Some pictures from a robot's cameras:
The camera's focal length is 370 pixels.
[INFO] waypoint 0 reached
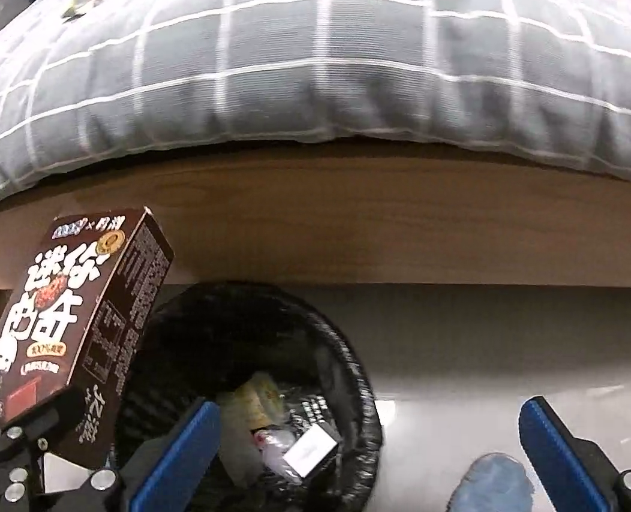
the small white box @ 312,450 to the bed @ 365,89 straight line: 40.1 centimetres.
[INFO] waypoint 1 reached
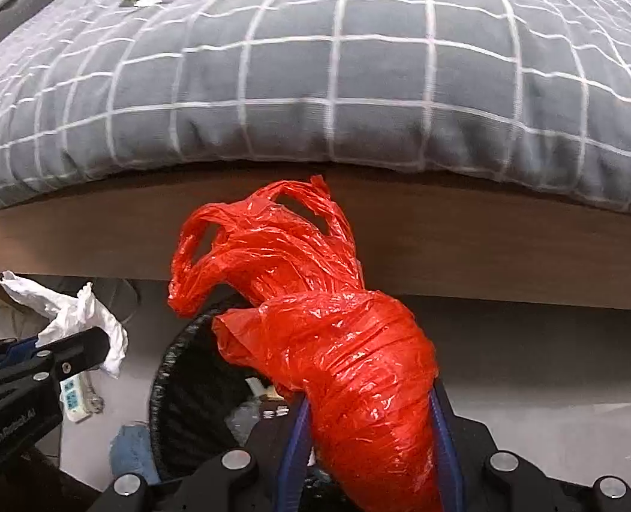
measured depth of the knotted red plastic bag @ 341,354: 10.2 centimetres.
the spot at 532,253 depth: 27.1 centimetres.
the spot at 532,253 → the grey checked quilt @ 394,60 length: 20.1 centimetres.
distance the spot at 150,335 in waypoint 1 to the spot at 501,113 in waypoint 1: 70.2 centimetres.
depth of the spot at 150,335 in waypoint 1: 67.5 centimetres.
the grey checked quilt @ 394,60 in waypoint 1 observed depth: 16.7 centimetres.
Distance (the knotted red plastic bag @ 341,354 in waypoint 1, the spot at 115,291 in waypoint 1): 78.7 centimetres.
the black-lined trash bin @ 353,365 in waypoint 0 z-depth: 31.1 centimetres.
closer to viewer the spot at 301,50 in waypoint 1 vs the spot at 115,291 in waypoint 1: The spot at 301,50 in waypoint 1.
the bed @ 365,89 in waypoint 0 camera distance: 15.6 centimetres.
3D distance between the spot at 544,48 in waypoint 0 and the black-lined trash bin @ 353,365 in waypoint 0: 27.7 centimetres.
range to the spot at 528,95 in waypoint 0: 14.4 centimetres.
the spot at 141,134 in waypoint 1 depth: 20.4 centimetres.
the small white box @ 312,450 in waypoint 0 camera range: 40.8 centimetres.
